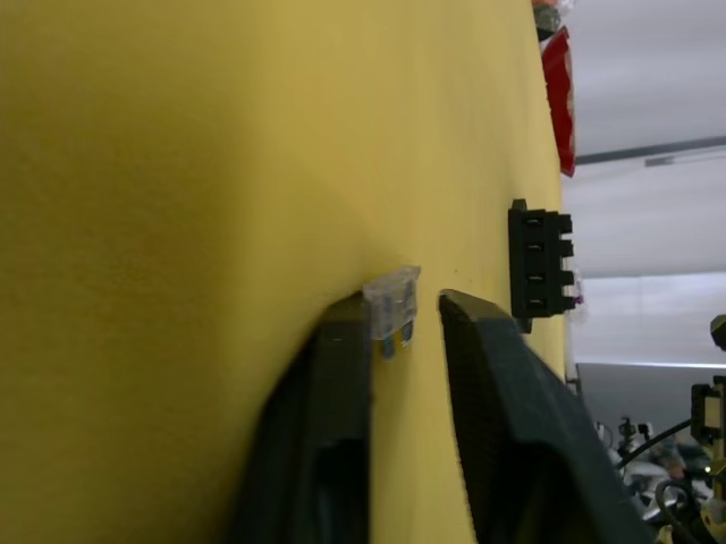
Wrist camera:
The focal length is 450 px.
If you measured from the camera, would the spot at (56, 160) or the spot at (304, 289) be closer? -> the spot at (56, 160)
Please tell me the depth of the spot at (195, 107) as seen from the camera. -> 2.4 inches
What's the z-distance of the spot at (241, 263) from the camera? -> 2.5 inches
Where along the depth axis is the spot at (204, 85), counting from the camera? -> 2.4 inches
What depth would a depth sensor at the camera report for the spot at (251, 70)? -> 2.7 inches
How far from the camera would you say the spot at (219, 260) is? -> 2.4 inches
